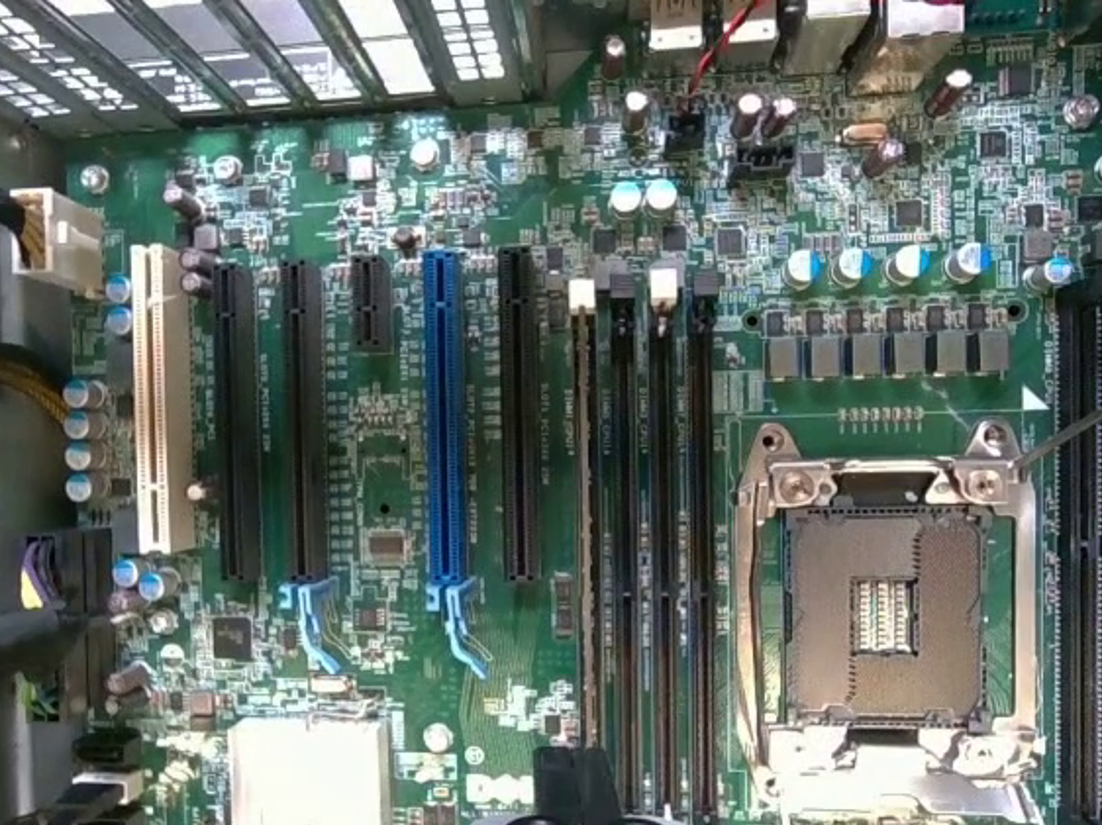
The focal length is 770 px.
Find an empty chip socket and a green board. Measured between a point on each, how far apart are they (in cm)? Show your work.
Empty chip socket: at (893, 610), depth ~ 20.5 cm
Green board: at (375, 492), depth ~ 22.2 cm
Gap in the image plane ~ 14.4 cm
Depth gap = 22.2 - 20.5 = 1.7 cm
Distance = sqrt(gap in the image plane**2 + depth gap**2) = sqrt(14.4**2 + 1.7**2) = 14.5 cm
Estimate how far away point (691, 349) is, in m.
0.206
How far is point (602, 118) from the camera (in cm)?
21.1
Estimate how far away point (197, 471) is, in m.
0.226
